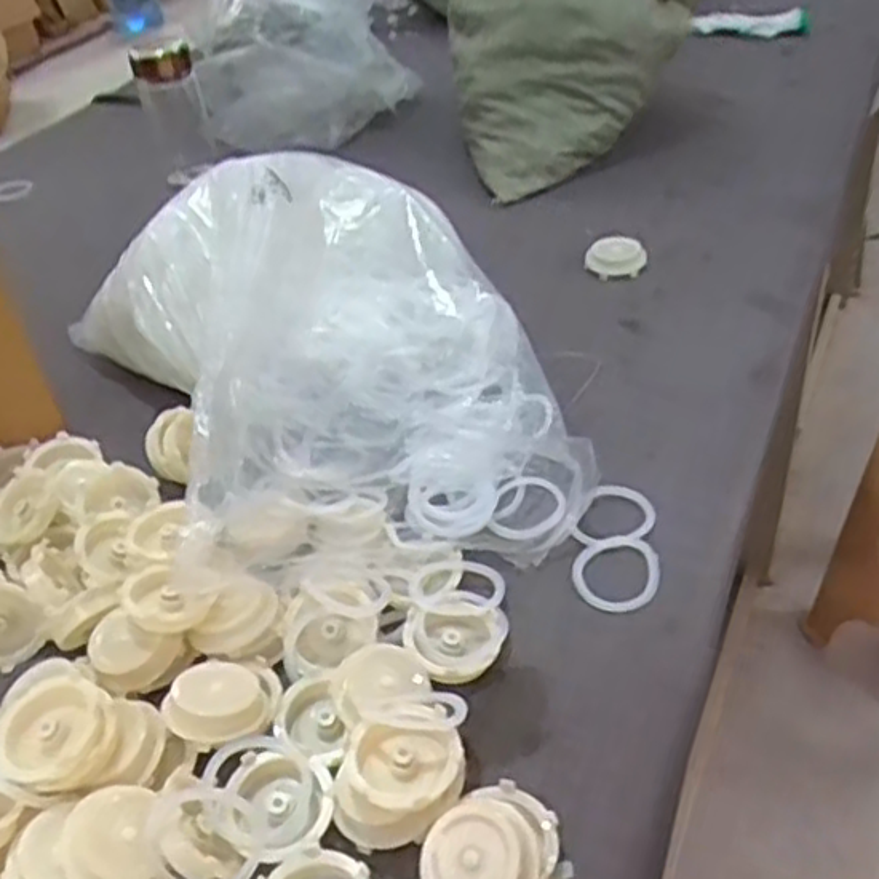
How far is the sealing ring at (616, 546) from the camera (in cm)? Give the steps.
Edges: (571, 574), (660, 574)
True size: about 5.8 cm
Apparent size = 660 - 571 = 89 px
Focal length: about 910 px
Distance = focal length * true size / apparent size = 910 * 5.8 / 89 = 59.3 cm
